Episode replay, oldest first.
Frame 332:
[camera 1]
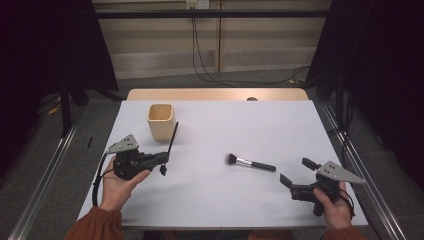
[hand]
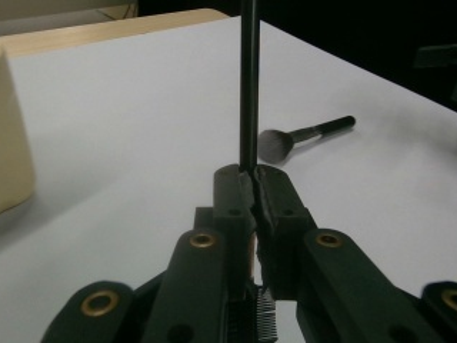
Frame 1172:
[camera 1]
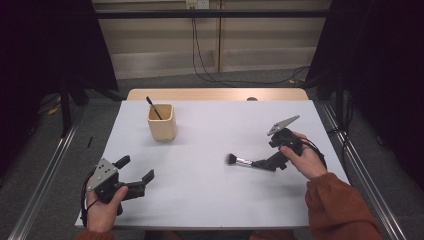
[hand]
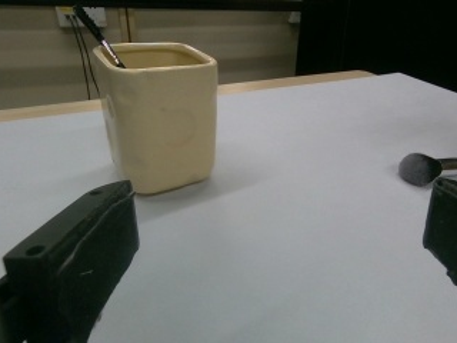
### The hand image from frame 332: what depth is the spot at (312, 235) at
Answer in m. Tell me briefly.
About 0.074 metres.

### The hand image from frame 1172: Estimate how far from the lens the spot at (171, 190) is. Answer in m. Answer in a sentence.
The spot at (171, 190) sits about 0.281 metres away.

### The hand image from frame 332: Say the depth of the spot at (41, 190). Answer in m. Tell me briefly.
Estimated at 0.227 metres.

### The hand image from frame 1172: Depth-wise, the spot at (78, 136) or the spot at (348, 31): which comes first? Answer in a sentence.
The spot at (78, 136) sits closer.

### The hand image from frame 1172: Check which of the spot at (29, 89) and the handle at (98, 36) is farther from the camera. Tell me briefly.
Looks like the spot at (29, 89).

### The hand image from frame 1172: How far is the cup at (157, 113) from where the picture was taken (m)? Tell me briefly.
About 0.230 metres from the camera.

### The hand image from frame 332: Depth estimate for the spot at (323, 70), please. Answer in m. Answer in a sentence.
I'd say 0.528 metres.

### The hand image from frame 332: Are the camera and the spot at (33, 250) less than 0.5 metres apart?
yes

